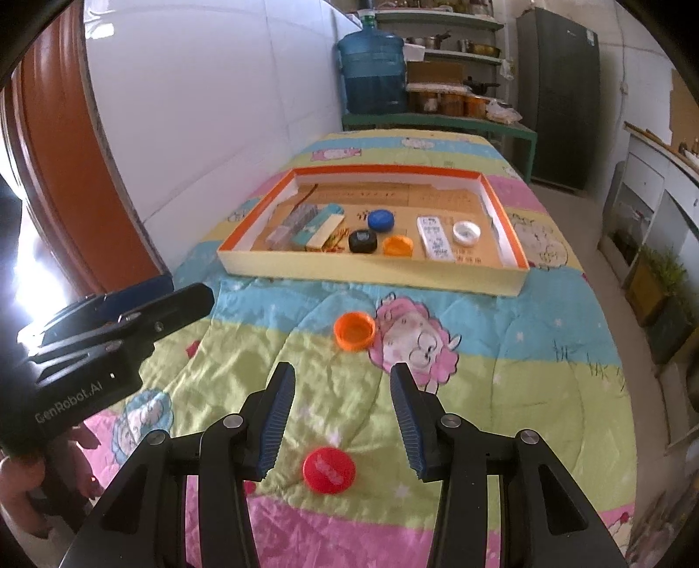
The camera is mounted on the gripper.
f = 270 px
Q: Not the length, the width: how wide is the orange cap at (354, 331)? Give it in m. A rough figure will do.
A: 0.03
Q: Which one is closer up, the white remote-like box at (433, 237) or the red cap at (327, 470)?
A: red cap
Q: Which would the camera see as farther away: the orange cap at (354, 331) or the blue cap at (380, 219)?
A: blue cap
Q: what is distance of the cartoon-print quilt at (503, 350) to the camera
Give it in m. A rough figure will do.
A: 0.18
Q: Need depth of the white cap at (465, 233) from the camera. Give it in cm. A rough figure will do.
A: 26
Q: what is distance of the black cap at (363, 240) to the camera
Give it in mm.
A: 266
